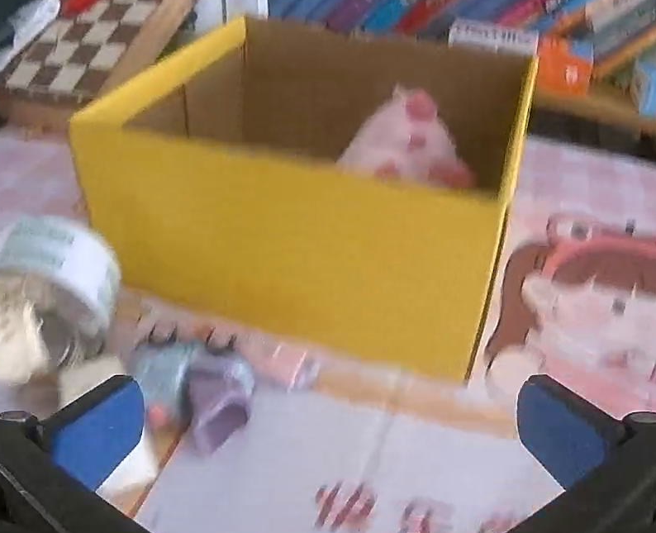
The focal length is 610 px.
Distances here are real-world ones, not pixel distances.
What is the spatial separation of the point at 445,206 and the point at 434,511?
0.139 m

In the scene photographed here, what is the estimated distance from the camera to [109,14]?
0.555 meters

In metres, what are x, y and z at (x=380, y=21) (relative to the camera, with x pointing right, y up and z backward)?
(0.057, 0.262, -0.625)

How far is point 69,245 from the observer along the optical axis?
0.296 metres

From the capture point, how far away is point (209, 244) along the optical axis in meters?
0.326

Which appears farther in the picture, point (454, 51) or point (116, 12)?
point (116, 12)

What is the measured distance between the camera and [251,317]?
35.0 cm

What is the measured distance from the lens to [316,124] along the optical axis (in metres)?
0.497

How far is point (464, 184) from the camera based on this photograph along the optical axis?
0.407m

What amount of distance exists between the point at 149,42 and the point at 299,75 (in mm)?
181

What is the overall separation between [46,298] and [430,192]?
0.188 metres

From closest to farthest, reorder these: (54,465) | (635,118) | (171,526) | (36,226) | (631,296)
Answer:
(54,465), (171,526), (36,226), (631,296), (635,118)

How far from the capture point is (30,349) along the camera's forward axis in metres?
0.245

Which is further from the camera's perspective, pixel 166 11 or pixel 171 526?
pixel 166 11

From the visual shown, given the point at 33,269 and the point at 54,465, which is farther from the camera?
the point at 33,269

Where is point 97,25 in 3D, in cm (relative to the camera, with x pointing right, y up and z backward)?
(-23.1, 23.8, -55.2)

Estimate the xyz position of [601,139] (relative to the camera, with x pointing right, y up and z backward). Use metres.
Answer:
(0.283, 0.129, -0.584)

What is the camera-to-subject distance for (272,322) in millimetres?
347

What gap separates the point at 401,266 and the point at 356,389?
0.077 meters

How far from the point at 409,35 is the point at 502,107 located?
0.774 ft

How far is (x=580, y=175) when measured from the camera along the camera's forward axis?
0.503 meters

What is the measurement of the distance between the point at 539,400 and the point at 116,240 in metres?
0.293

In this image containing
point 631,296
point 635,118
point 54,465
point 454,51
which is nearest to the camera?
point 54,465
